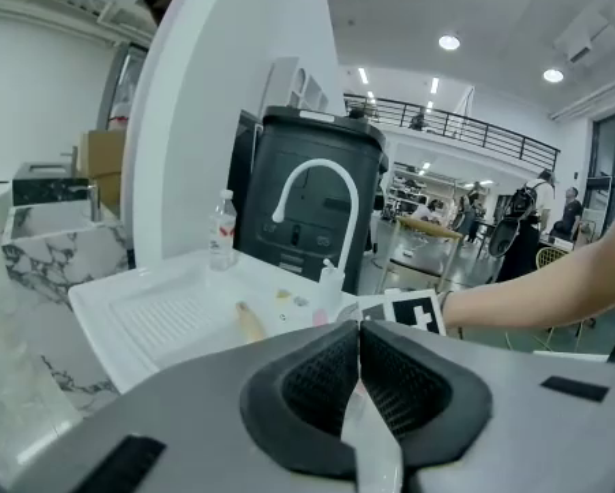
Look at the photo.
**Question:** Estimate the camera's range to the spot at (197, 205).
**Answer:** Looks like 0.63 meters.

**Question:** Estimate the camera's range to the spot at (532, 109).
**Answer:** Looks like 2.65 meters.

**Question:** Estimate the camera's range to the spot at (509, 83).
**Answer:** Looks like 2.56 meters.

